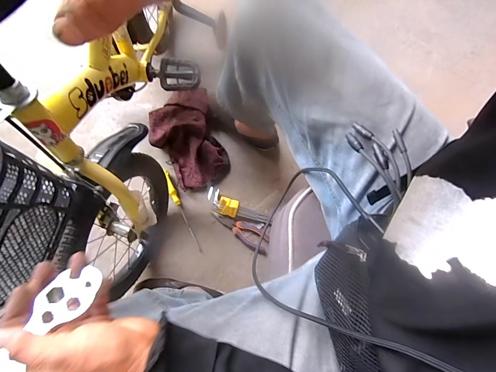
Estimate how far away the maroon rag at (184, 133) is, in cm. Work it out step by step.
Edges: (172, 93), (205, 188)
Actual size ≈ 29.2 cm
Size in the image = √((205 - 172)² + (188 - 93)²) = 101 px
Focal length ≈ 280 px
Distance = focal length × actual size / size in the image = 280 × 29.2 / 101 = 81.0 cm
